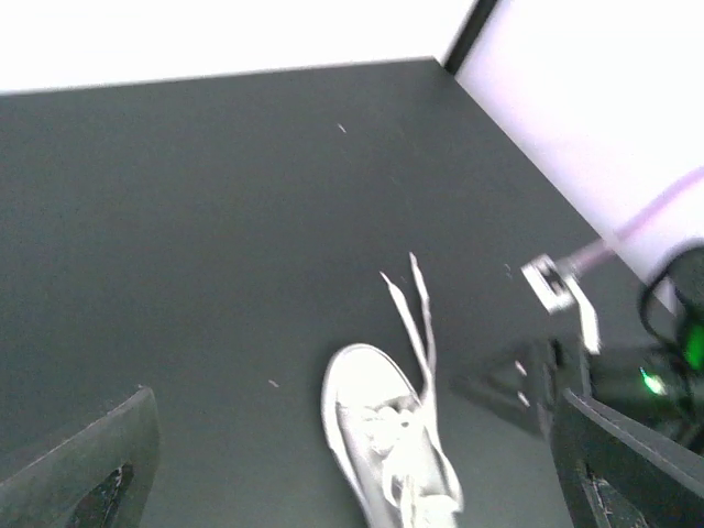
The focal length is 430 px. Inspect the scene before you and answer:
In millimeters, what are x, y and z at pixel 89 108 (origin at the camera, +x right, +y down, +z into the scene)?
(-315, -190, 509)

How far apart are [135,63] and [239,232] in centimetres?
27.0

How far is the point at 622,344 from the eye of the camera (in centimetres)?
56.8

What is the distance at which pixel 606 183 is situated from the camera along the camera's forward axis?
27.73 inches

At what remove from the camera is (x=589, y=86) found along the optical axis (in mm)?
683

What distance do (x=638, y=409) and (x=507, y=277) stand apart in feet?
0.982

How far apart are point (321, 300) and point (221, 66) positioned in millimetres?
382

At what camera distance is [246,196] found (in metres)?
0.509

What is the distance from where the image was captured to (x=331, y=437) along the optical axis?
0.368 meters

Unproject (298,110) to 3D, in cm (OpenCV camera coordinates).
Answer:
(-7.9, -22.8, 62.4)

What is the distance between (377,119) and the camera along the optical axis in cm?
67.1

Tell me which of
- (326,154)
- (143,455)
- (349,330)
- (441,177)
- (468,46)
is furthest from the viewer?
(468,46)

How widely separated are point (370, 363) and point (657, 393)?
0.219 m

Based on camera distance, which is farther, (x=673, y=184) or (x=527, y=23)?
(x=527, y=23)

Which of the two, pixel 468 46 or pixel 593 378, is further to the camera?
pixel 468 46

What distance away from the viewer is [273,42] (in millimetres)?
621

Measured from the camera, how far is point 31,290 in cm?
37.9

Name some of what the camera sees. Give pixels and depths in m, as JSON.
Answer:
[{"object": "sneaker", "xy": [386, 440], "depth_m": 0.349}]
